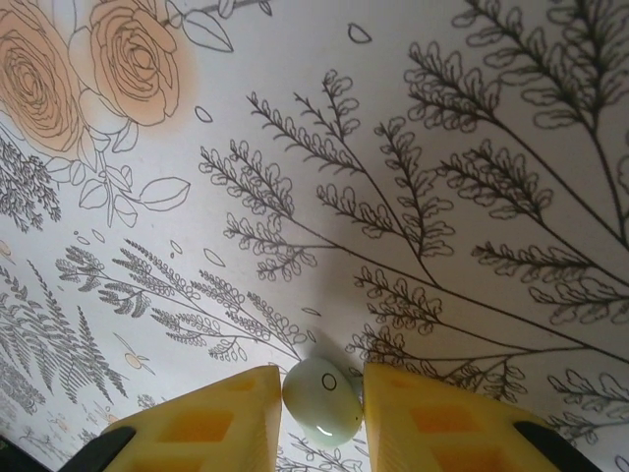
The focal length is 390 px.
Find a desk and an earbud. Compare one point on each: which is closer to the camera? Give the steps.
Desk: pixel (393, 147), depth ≈ 6.6 cm
Earbud: pixel (321, 401), depth ≈ 8.8 cm
Depths: 6.6 < 8.8
Answer: desk
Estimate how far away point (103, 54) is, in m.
0.087
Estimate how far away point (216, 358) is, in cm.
12.2
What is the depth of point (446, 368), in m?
0.082
